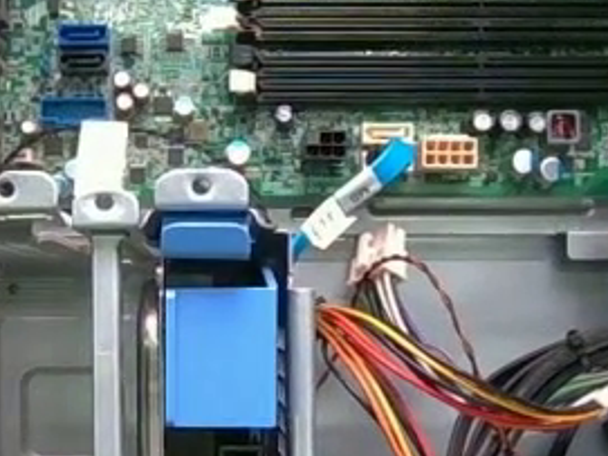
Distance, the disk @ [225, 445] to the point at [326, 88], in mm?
I'd say 169 millimeters.
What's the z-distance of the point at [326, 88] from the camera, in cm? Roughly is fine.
Maybe 31 centimeters.
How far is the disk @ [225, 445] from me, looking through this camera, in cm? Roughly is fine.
The camera is 17 centimeters from the disk @ [225, 445].
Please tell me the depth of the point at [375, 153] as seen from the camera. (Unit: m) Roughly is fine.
Roughly 0.31 meters.
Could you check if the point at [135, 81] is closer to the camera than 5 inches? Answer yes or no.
No
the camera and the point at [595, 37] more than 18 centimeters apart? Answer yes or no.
Yes
